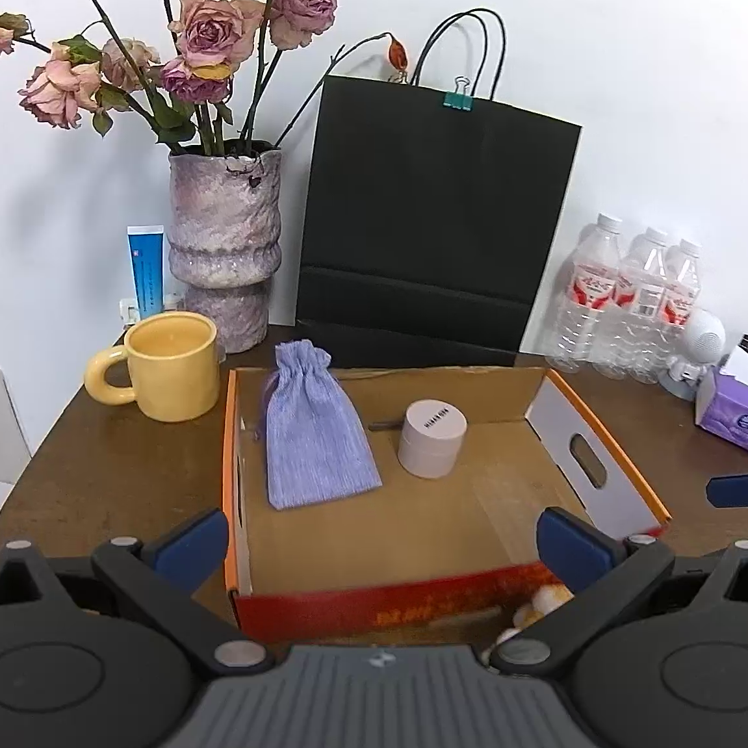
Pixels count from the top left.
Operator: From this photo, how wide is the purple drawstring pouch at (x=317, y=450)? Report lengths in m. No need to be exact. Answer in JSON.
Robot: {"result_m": 0.08}
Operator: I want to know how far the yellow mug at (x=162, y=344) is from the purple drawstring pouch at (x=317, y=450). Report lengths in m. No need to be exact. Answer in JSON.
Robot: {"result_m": 0.22}
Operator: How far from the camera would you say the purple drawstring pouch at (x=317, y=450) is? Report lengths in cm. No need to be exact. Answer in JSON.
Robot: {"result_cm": 40}
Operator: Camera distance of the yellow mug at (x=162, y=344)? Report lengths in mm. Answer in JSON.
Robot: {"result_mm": 477}
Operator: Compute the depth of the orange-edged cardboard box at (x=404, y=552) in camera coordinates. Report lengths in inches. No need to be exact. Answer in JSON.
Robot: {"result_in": 15}
